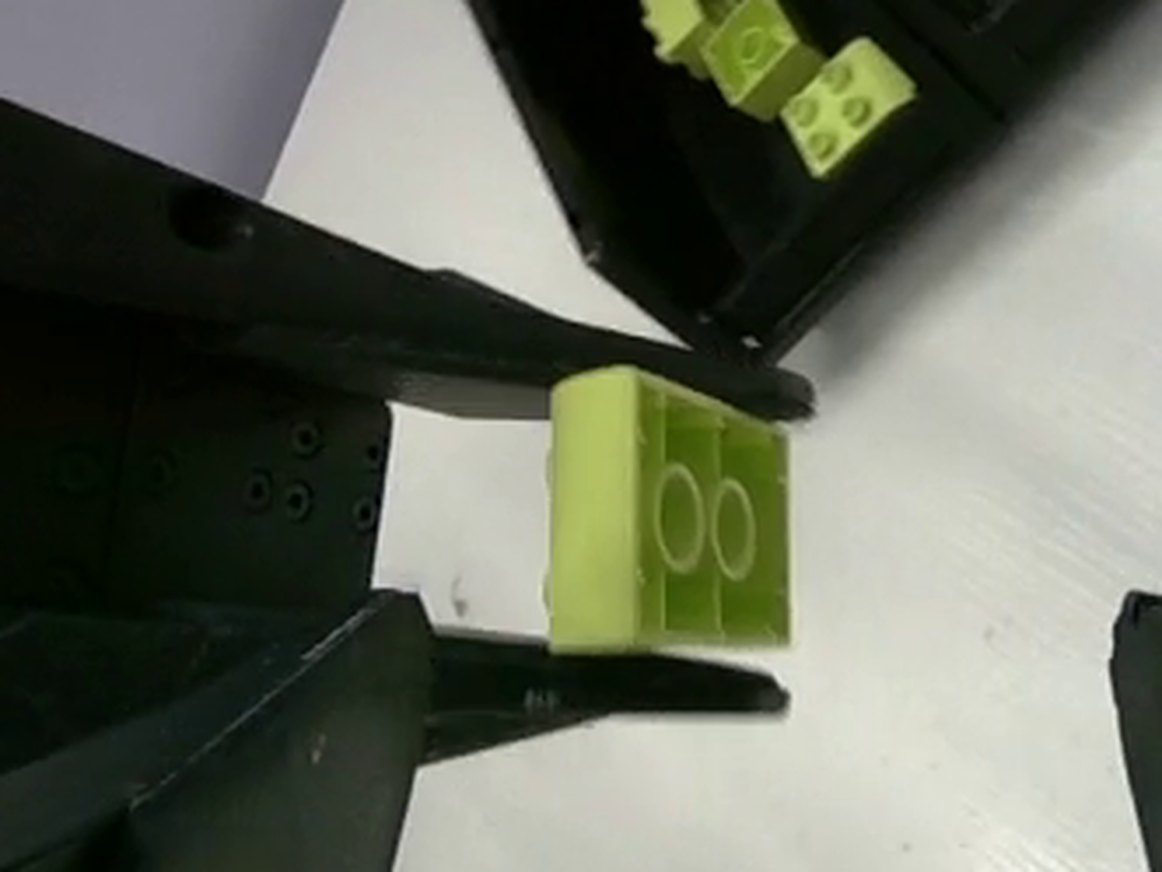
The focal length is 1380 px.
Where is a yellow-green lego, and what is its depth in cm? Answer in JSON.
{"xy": [673, 523], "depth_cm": 16.9}
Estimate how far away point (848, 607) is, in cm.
43.7
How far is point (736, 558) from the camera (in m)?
0.179
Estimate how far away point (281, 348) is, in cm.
18.3
